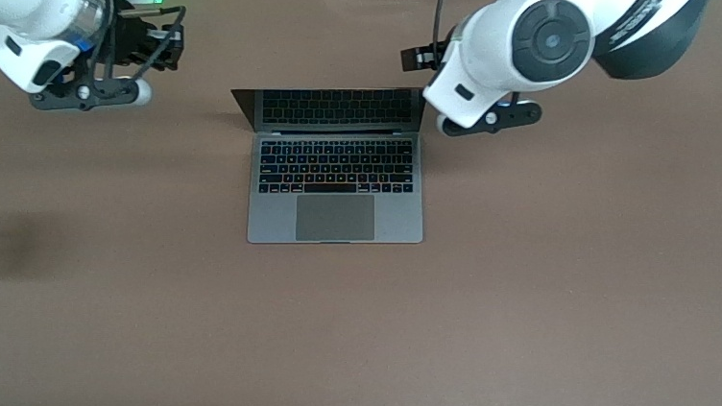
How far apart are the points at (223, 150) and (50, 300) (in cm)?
39.1
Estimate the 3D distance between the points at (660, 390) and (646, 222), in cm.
28.7
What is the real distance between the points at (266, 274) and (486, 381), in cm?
40.6
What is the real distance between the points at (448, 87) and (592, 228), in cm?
56.2
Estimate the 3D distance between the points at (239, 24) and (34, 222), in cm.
53.1
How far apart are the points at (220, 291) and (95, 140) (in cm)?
37.9
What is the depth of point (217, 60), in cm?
121.1
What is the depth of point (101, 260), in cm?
108.2
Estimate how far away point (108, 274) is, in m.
1.07
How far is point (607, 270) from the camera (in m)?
1.08
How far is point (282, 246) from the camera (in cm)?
108.8
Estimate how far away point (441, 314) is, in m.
1.05
